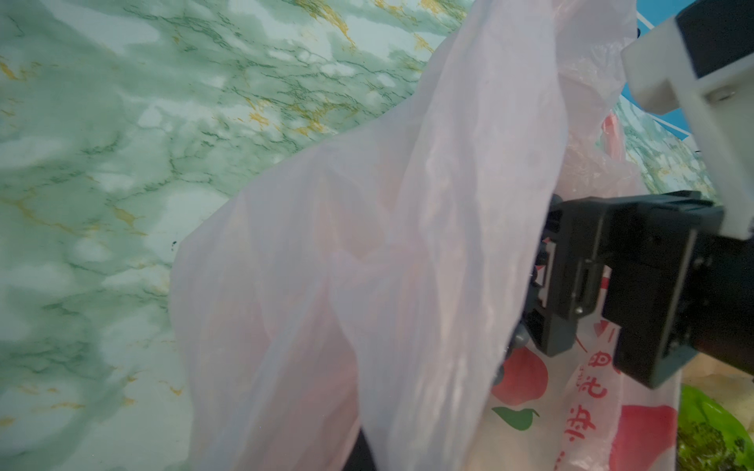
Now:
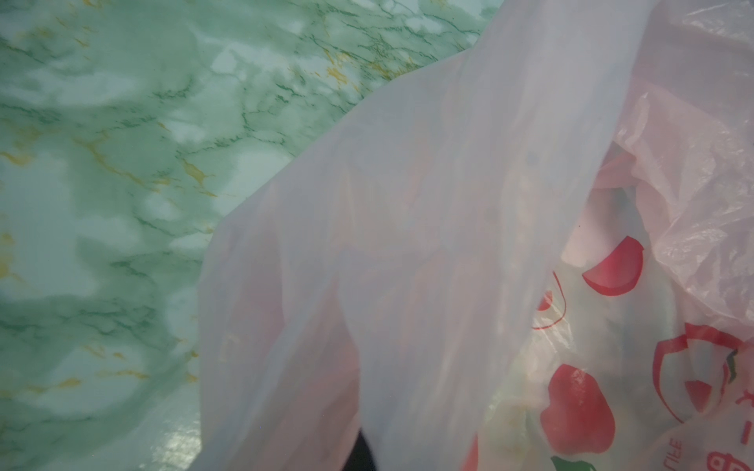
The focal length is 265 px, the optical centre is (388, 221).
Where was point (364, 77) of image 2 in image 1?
[285, 118]
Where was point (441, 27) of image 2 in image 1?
[353, 70]
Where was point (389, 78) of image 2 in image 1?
[308, 116]
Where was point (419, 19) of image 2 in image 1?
[333, 65]
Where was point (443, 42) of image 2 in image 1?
[356, 82]
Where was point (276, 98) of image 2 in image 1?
[202, 143]
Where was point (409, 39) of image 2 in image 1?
[324, 82]
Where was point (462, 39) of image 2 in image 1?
[372, 78]
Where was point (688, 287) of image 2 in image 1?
hidden
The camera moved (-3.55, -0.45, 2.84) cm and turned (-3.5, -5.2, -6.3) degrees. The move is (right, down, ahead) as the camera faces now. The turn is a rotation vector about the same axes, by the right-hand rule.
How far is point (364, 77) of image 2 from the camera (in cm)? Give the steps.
Match in image 1: (285, 118)
Lens distortion: small, but non-square pixels can throw off triangulation
Estimated depth ≈ 17.1 cm
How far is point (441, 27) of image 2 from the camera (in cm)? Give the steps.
Match in image 1: (353, 70)
Lens distortion: small, but non-square pixels can throw off triangulation
Estimated depth ≈ 20.0 cm
